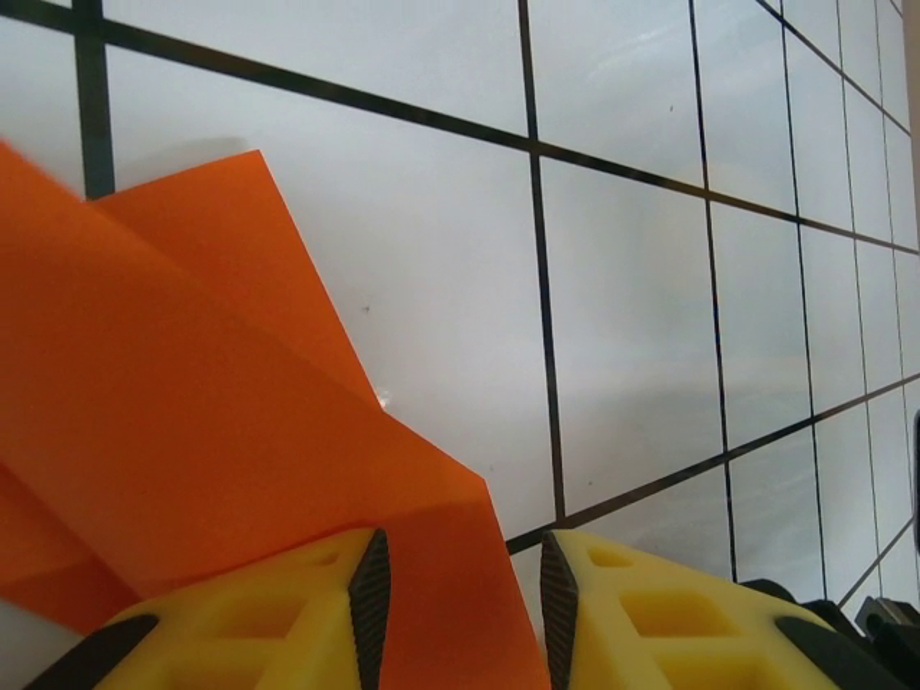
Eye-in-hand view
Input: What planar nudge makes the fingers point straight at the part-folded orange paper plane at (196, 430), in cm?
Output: 3.8 centimeters left; 2.7 centimeters up.
